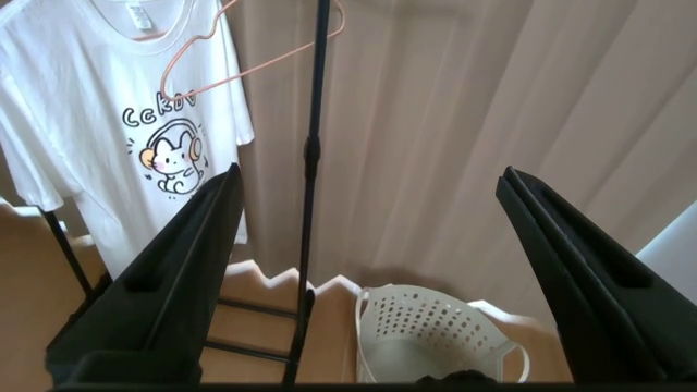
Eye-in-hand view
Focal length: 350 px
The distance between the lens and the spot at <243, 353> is 1.116 m.
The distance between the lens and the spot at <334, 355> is 1.154 m.
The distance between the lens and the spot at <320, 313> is 1.263 m.
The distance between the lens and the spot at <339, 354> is 1.159 m.
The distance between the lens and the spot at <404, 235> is 1.144 m.
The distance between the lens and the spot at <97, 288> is 1.206 m.
